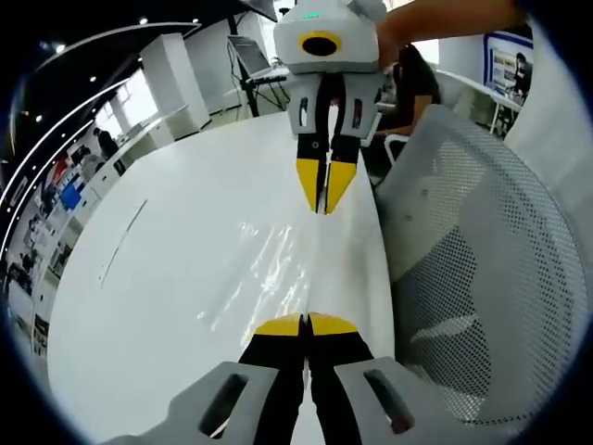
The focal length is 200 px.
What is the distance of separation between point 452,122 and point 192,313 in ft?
1.294

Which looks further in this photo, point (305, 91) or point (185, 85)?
point (185, 85)

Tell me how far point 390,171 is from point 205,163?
0.472 metres

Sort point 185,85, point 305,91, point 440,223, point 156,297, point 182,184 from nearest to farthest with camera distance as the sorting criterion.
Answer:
point 305,91
point 440,223
point 156,297
point 182,184
point 185,85

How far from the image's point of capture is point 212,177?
42.3cm

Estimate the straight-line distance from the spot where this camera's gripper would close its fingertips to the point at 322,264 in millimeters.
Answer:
114

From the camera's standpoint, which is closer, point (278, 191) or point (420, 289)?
point (420, 289)

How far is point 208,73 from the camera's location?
10.335 ft

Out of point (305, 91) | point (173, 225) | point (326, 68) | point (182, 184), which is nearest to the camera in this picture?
point (326, 68)

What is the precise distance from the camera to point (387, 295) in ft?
0.632

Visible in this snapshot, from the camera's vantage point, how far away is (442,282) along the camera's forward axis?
5.80 inches

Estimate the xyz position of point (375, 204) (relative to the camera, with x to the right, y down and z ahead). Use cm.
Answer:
(11.9, -3.1, 30.2)

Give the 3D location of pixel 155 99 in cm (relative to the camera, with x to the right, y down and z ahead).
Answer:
(-352.9, -297.6, 297.0)

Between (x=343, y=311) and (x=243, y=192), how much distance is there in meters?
0.275

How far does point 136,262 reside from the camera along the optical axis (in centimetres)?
28.8

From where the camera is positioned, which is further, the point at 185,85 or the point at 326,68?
the point at 185,85

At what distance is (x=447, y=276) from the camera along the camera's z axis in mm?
144

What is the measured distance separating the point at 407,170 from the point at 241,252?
0.255 meters

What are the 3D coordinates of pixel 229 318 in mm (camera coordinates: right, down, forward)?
(-87, 113, 204)

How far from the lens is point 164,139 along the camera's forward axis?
8.164 ft

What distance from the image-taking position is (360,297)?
199 mm

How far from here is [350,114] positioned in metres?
0.140

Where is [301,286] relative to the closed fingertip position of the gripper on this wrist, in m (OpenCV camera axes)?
(0.002, 0.022, 0.095)

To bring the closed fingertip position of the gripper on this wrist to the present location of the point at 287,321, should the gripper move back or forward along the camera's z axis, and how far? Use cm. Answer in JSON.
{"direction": "back", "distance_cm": 2.9}

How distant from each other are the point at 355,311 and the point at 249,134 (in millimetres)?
572

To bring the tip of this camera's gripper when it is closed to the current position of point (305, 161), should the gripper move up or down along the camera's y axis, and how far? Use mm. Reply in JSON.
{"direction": "up", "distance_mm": 104}

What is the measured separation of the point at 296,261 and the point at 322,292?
0.053m
